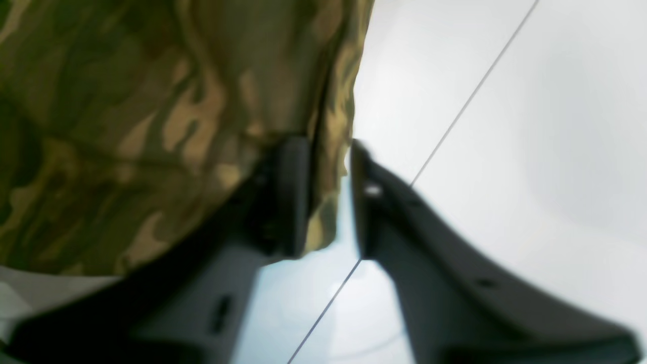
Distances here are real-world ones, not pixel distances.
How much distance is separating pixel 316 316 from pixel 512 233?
144 mm

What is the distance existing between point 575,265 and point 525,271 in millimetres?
36

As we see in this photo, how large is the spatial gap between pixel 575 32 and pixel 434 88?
0.277 ft

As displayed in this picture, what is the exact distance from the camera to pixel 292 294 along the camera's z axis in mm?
191

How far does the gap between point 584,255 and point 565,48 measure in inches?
5.38

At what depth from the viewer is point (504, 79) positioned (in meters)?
0.16

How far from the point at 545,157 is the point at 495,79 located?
0.06m

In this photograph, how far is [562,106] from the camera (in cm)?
16.5

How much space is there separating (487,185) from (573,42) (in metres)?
0.09

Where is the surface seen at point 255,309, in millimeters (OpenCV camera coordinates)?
(-48, 89, 194)

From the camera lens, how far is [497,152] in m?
0.17

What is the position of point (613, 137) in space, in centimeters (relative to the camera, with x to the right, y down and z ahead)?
(18.1, -2.8, 17.0)

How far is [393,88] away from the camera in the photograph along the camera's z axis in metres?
0.16

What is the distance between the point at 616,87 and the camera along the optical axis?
163 millimetres

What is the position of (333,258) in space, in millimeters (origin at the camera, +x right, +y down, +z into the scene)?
(6, 51, 186)

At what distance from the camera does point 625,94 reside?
0.16 meters

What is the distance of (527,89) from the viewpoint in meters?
0.16

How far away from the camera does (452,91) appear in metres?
0.16
